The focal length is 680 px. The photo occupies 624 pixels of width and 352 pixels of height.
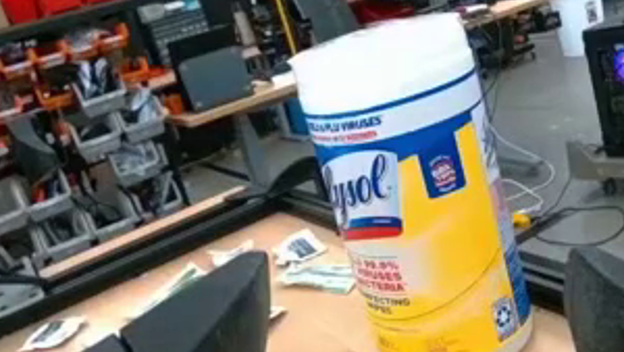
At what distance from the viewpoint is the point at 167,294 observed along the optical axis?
697 mm

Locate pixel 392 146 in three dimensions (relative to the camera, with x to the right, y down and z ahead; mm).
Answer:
(44, -16, 365)

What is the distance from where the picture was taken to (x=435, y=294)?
398 millimetres

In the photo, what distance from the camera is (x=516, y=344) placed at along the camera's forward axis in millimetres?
422

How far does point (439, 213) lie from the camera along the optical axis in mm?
379

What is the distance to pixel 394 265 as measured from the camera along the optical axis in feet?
1.30

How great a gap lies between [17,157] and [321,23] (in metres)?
2.17

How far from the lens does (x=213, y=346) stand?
77 mm

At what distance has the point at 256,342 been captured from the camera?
0.09 metres

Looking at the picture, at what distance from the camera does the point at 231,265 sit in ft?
0.32

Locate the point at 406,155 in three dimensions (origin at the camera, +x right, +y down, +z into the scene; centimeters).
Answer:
(5.2, -1.1, 36.6)

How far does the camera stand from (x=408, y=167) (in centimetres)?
36.8

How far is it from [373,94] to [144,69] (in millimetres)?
2243

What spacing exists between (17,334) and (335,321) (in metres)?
0.37

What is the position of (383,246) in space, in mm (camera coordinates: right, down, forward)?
(43, 41, 395)
